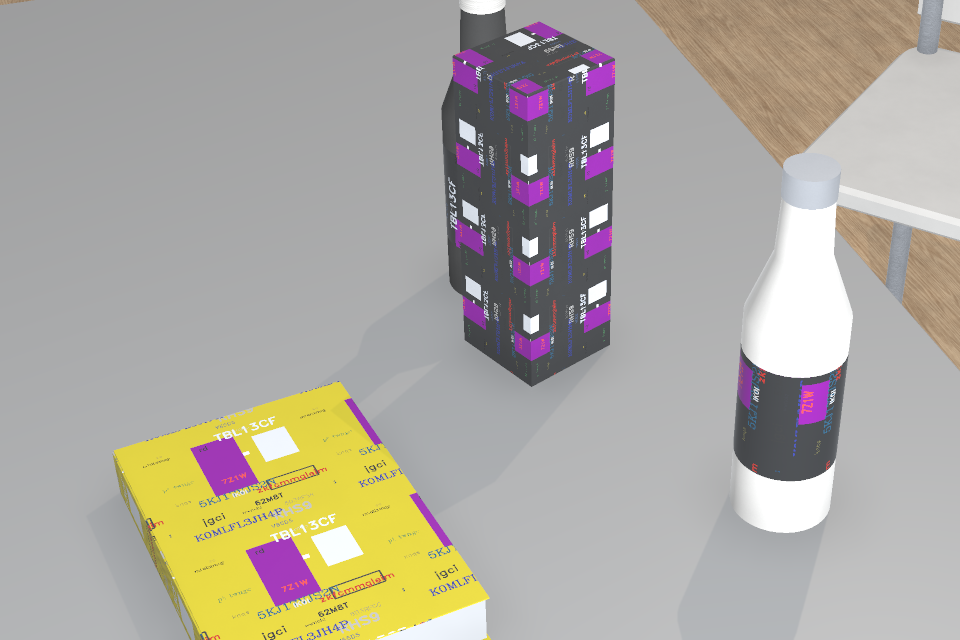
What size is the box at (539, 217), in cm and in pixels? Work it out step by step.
True size ≈ 23.2 cm
Edge pixels: (532, 24), (546, 378)
Apparent size = √((546 − 532)² + (378 − 24)²) = 354 px
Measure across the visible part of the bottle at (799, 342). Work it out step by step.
True size ≈ 5.9 cm
Edge pixels: (741, 338), (848, 347)
Apparent size = √((848 − 741)² + (347 − 338)²) = 107 px
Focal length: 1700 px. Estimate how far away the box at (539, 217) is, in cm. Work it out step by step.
Depth = focal length × true size / apparent size = 1700 × 23.2 / 354 = 111.4 cm
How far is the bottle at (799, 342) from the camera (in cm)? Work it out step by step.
Depth = focal length × true size / apparent size = 1700 × 5.9 / 107 = 93.7 cm
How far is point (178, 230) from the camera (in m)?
1.29
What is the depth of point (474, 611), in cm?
91.9
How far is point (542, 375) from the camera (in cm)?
111.9
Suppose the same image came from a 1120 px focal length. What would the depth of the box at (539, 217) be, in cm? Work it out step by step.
Depth = focal length × true size / apparent size = 1120 × 23.2 / 354 = 73.4 cm
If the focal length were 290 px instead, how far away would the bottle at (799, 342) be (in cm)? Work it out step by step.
Depth = focal length × true size / apparent size = 290 × 5.9 / 107 = 16.0 cm
